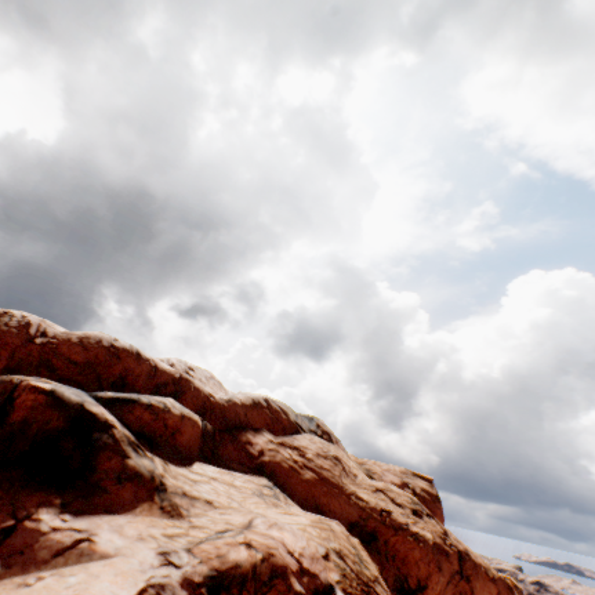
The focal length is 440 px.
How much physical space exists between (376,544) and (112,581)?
1920 cm

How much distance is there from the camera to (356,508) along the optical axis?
29226 millimetres

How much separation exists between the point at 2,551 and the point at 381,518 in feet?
72.9

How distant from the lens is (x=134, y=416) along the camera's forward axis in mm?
23357

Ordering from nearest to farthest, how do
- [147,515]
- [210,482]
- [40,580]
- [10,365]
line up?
[40,580] < [147,515] < [210,482] < [10,365]

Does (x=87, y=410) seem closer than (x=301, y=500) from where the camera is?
Yes

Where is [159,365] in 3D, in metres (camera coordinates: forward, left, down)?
(29.55, 9.59, 4.72)

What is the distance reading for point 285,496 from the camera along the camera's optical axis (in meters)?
26.8

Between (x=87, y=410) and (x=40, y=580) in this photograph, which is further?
(x=87, y=410)

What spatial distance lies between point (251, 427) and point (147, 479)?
41.8 ft

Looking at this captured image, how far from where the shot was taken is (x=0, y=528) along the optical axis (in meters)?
14.8

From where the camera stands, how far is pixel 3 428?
62.8ft

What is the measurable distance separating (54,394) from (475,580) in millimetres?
30642

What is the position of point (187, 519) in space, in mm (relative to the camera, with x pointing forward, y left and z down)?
(18613, 4799, 9543)

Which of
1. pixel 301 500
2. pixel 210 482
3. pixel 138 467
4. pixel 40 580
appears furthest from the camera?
pixel 301 500

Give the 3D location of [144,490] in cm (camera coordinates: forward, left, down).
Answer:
(1919, 690, 866)

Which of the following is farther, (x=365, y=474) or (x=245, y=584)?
(x=365, y=474)

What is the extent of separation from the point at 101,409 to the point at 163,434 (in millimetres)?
4189

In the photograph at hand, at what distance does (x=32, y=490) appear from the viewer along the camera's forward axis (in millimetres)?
16812

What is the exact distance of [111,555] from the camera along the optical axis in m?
15.0

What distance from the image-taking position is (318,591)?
52.5 ft

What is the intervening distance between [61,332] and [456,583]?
30634 millimetres

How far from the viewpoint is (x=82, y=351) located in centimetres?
2646
